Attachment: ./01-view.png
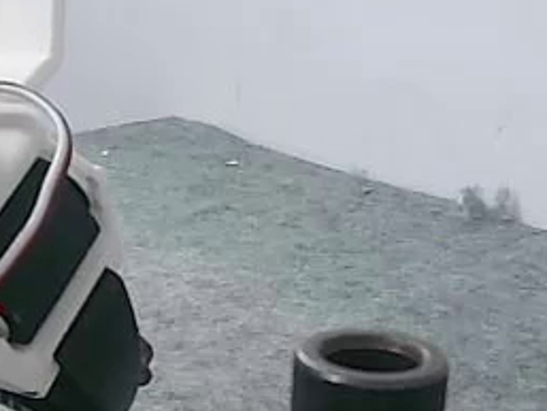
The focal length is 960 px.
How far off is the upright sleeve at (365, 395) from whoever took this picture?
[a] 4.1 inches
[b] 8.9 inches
[a]
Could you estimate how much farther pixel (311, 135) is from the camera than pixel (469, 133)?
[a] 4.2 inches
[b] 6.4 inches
[a]
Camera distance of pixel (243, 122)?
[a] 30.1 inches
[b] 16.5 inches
[a]
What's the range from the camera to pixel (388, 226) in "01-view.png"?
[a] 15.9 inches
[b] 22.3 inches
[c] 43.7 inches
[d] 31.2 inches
[b]
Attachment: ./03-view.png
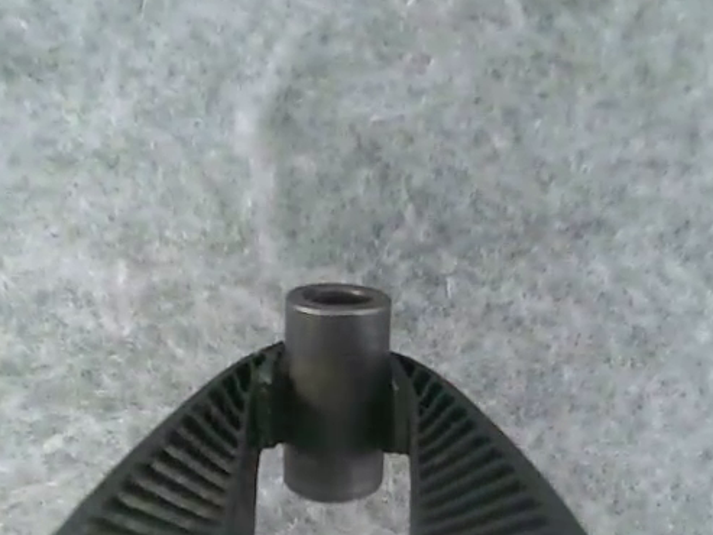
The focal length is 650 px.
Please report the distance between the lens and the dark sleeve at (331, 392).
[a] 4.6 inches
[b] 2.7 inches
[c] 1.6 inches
[a]
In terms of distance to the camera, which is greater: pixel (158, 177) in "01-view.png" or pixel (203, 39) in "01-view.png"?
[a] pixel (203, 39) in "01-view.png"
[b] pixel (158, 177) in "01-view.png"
[a]
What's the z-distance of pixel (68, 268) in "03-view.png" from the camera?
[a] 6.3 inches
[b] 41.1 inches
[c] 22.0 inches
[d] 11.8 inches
[a]
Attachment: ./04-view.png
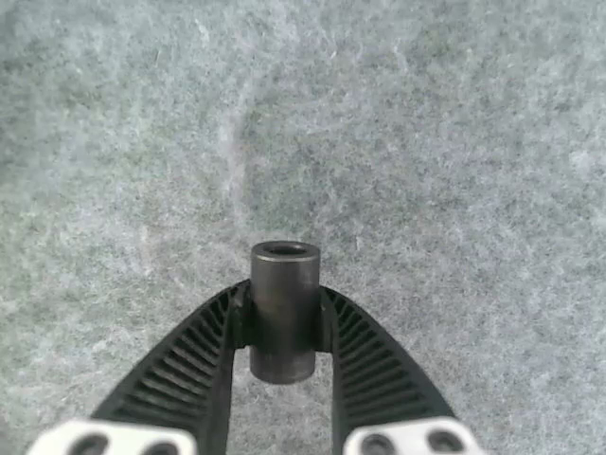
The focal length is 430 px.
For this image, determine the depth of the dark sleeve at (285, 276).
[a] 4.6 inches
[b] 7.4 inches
[a]
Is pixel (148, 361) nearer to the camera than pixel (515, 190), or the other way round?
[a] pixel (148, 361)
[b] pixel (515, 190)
[a]
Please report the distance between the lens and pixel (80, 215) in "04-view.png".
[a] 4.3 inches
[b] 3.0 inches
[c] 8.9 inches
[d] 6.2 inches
[d]
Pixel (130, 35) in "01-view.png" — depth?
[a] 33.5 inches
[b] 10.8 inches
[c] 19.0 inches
[a]
